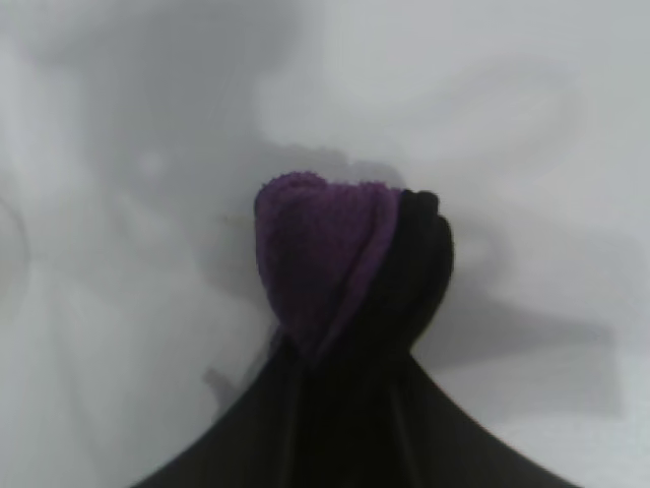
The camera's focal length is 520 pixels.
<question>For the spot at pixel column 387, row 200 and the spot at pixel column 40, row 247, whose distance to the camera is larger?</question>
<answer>The spot at pixel column 40, row 247.</answer>
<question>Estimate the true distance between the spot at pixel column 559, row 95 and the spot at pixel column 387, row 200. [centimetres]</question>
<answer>6.2 cm.</answer>
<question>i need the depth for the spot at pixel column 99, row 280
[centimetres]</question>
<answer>15.1 cm.</answer>
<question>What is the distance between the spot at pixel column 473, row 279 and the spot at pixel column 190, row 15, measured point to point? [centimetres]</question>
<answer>10.9 cm.</answer>
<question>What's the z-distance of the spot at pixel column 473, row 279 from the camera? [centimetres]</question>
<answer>13.5 cm.</answer>
